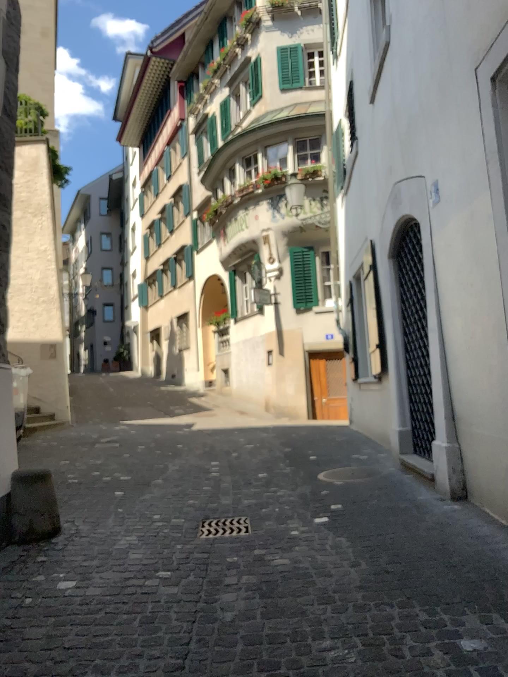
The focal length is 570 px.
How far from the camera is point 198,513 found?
14.7ft

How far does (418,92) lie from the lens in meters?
4.71

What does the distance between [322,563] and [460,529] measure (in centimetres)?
102

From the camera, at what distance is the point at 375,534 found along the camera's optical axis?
3.71 metres

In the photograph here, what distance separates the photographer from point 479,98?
3451 mm

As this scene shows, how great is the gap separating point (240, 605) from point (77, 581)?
3.27ft

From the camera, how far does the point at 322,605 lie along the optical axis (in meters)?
2.74

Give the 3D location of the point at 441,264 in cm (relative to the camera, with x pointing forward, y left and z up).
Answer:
(433, -142, 55)

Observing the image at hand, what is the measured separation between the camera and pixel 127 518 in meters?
4.39

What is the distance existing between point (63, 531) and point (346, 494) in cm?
227

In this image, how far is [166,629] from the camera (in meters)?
2.60

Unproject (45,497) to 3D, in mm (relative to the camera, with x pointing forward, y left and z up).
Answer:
(4074, 1499, -1147)

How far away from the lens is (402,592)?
9.20ft

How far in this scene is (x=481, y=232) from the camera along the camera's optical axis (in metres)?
3.56

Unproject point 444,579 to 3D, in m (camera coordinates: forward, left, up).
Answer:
(2.92, -0.97, -1.24)
